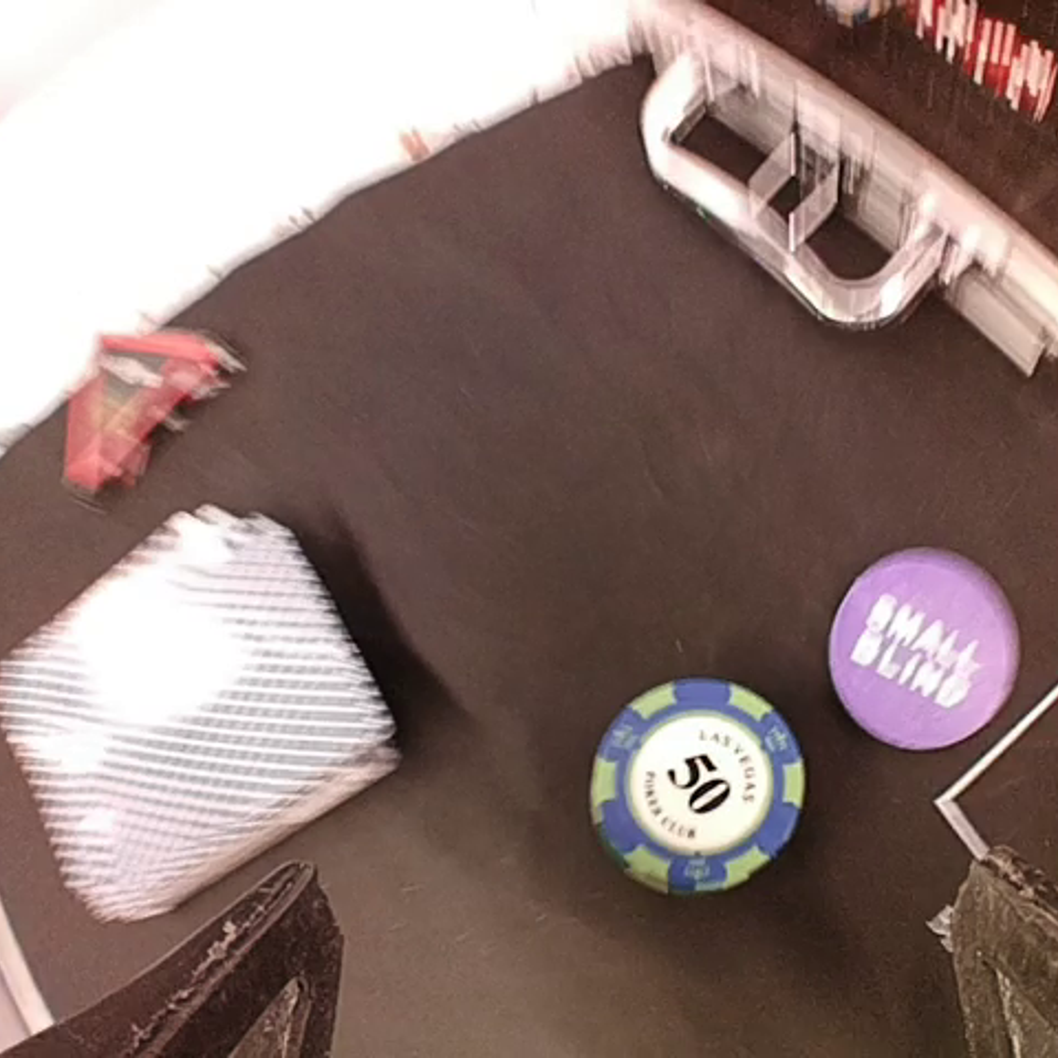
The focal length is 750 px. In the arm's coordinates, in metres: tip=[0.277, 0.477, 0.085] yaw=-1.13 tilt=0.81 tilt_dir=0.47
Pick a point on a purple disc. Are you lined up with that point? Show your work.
Purple disc: pixel (924, 640)
Spot straight below the gripper: (654, 878)
Gap right in the image: about 0.065 m
Gap up in the image: about 0.049 m
Image right, in the arm's axes = (cos(yaw), sin(yaw)) = (cos(-1.13), sin(-1.13)) = (0.427, -0.904)
Image up, in the arm's axes = (-sin(yaw), cos(yaw)) = (0.904, 0.427)
Move = gap right * image right + gap up * image up = 0.065 * (0.427, -0.904) + 0.049 * (0.904, 0.427) = (0.072, -0.038) m
New position = tip + move = (0.277, 0.477) + (0.072, -0.038) = (0.349, 0.439) m
Length of the move = sqrt(0.072^2 + (-0.038)^2) = 0.081 m
Lined up (within 0.02 m)? 0.081 >= 0.02, so no
